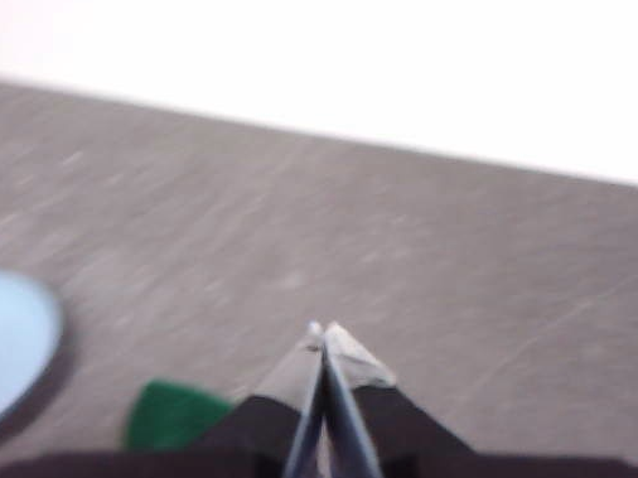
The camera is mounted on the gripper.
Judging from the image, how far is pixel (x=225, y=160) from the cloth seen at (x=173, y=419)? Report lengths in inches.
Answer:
17.5
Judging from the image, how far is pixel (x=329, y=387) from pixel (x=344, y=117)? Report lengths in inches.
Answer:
28.9
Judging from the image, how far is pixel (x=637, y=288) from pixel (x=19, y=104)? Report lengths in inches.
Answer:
34.1
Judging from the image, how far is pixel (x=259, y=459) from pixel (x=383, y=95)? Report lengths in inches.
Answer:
30.0
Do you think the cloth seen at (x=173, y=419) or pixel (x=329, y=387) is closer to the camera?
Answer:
pixel (x=329, y=387)
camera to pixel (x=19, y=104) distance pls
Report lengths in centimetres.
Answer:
86.8
